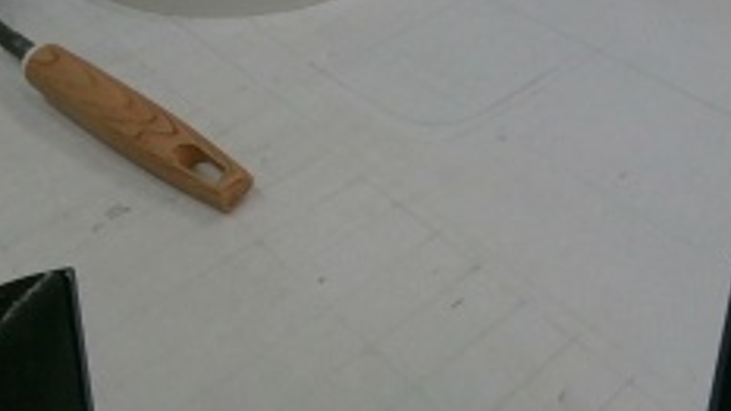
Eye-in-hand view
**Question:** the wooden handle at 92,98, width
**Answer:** Maybe 2.2 centimetres.

